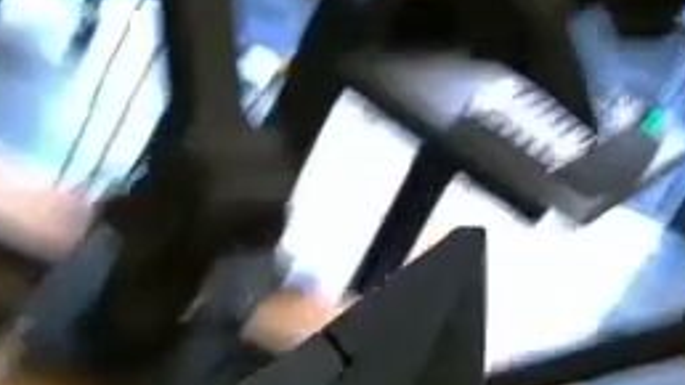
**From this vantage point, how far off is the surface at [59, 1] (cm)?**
Approximately 296.5 centimetres.

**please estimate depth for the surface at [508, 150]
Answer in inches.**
Roughly 37.6 inches from the viewpoint.

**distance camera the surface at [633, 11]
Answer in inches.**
Somewhere near 11.0 inches.

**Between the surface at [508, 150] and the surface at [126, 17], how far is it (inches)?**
Looks like 91.3 inches.

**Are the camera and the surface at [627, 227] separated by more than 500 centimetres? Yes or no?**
no

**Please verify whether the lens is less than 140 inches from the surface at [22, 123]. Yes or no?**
yes

